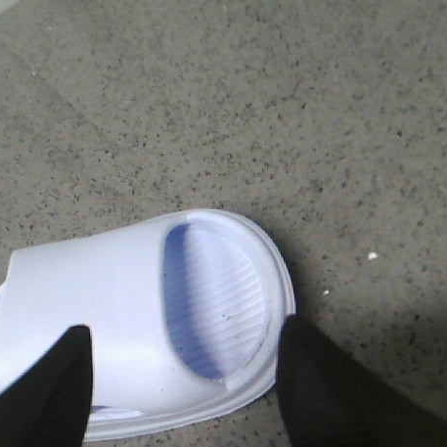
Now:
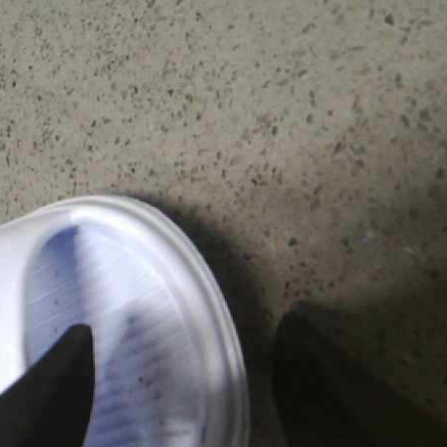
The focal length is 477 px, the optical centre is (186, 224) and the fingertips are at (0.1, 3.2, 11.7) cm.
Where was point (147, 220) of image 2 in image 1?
[238, 220]
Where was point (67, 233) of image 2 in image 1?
[182, 228]
